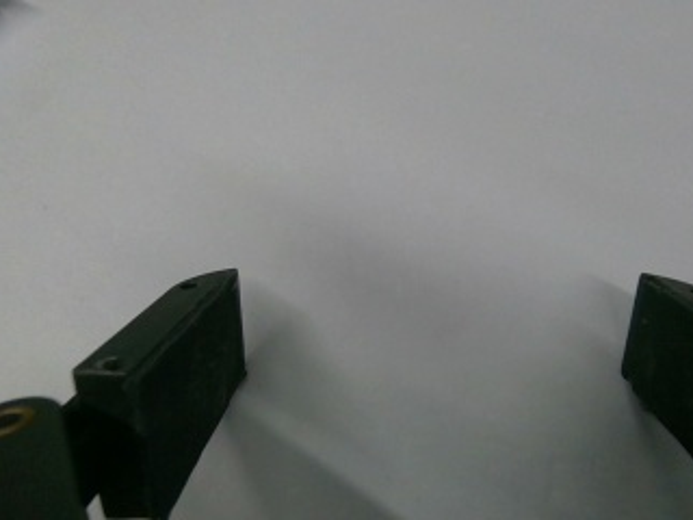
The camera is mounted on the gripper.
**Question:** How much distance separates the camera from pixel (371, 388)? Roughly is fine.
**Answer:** About 10 cm from the camera.

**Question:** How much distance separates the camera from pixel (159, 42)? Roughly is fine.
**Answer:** About 16 cm from the camera.

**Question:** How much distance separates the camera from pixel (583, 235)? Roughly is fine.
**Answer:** About 11 cm from the camera.

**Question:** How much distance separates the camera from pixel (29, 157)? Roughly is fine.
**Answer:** About 14 cm from the camera.

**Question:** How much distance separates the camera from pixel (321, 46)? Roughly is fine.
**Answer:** About 15 cm from the camera.

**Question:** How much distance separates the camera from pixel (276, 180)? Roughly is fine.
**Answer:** About 13 cm from the camera.

